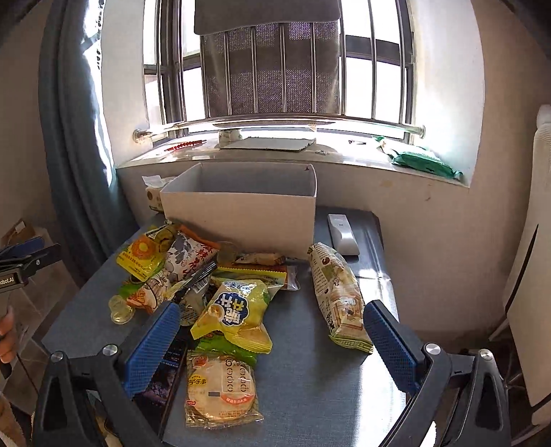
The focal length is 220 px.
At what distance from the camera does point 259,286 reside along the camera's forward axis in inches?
10.07

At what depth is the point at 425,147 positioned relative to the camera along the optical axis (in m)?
0.74

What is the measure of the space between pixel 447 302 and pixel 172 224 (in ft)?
3.13

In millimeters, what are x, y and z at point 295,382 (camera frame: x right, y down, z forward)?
(25, 181, 205)

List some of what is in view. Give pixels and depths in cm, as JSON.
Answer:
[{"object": "long pale green bag", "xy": [340, 296], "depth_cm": 25.5}, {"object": "yellow chip bag", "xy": [235, 314], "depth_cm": 22.5}, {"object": "round cracker pack", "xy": [219, 389], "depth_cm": 17.6}]

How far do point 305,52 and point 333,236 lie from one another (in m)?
0.80

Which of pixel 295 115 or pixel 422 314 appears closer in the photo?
pixel 422 314

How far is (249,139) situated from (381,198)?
53.7 cm

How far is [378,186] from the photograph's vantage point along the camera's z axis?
521 mm

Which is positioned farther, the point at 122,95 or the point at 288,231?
the point at 122,95

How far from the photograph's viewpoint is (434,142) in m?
0.66

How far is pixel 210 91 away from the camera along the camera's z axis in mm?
900

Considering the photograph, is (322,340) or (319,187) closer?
(322,340)

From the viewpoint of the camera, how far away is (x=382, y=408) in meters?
0.16

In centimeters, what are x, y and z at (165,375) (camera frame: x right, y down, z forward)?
(-12.8, 17.6, 19.0)

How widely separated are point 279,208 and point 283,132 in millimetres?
739

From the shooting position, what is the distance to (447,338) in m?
0.74

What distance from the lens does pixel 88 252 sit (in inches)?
25.55
